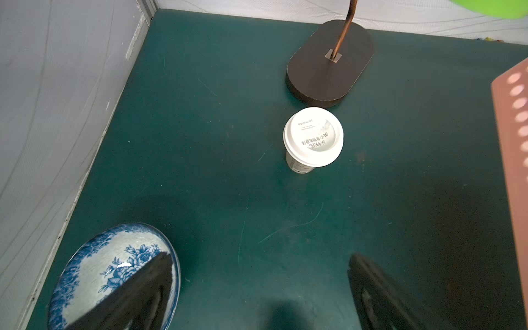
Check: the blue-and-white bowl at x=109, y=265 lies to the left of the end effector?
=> yes
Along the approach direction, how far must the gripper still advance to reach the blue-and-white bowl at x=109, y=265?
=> 7.5cm
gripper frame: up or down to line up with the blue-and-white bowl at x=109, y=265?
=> down
